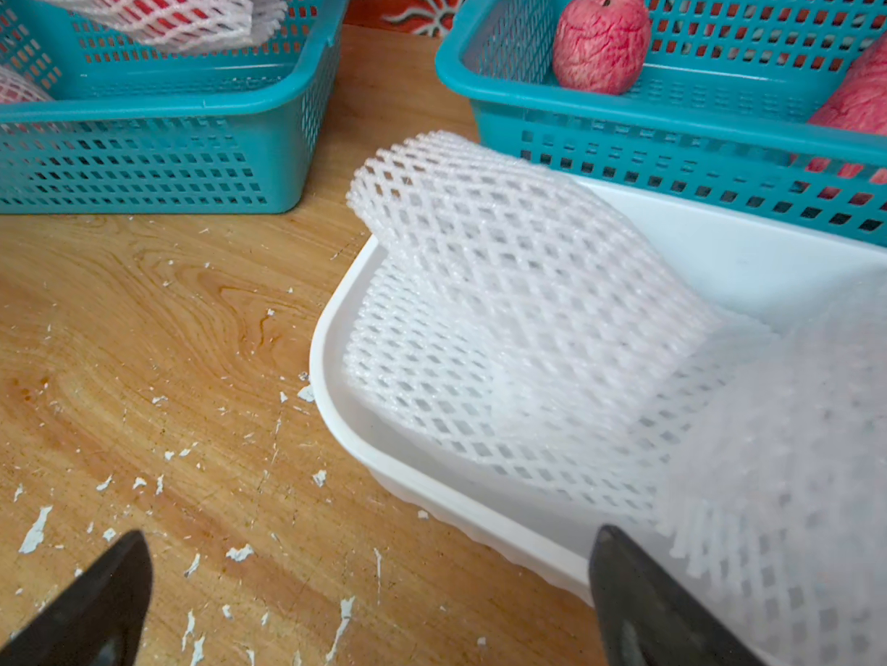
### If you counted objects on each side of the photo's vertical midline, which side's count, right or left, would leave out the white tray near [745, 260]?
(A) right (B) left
B

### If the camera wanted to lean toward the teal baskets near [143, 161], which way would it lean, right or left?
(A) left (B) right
A

